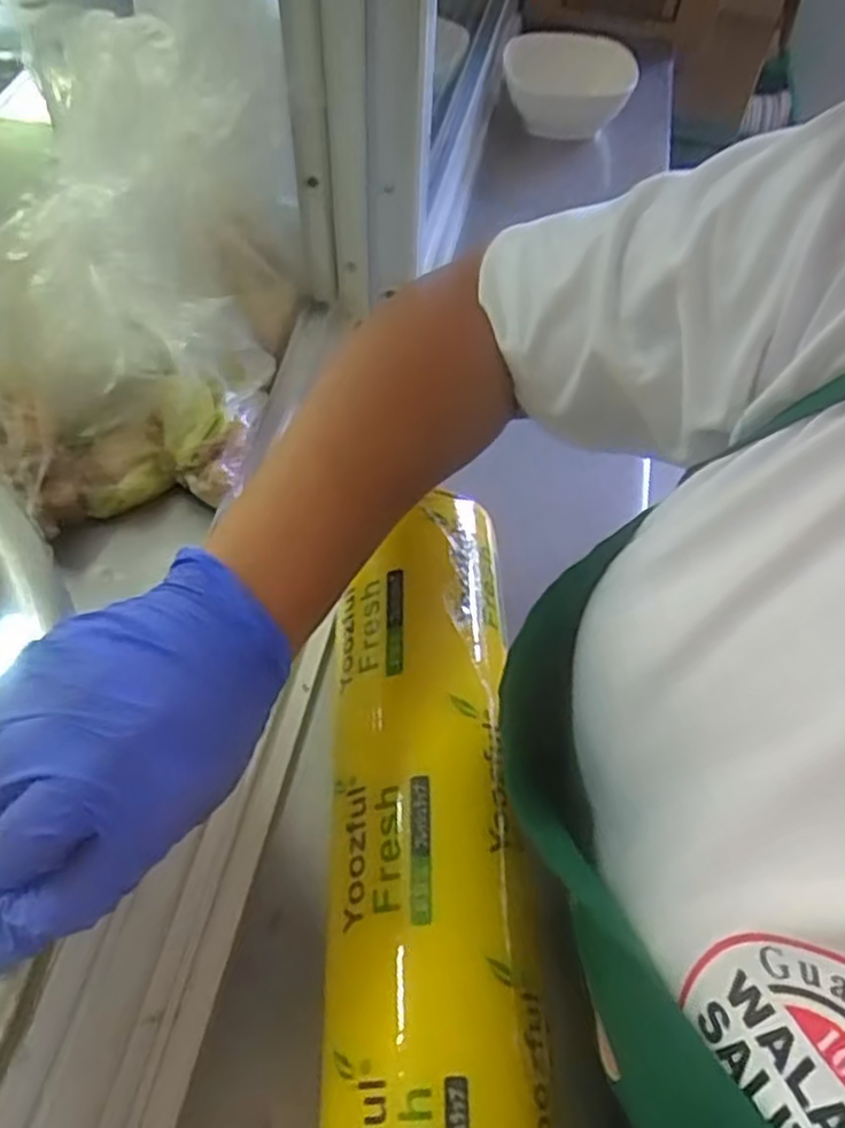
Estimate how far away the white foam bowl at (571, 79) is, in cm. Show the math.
Endpoints: (502, 73), (639, 73)
Physical size: about 15.2 cm
Size in pixels = 639 - 502 = 137 px
Focal length: about 810 px
Depth = focal length * physical size / size in pixels = 810 * 15.2 / 137 = 89.9 cm
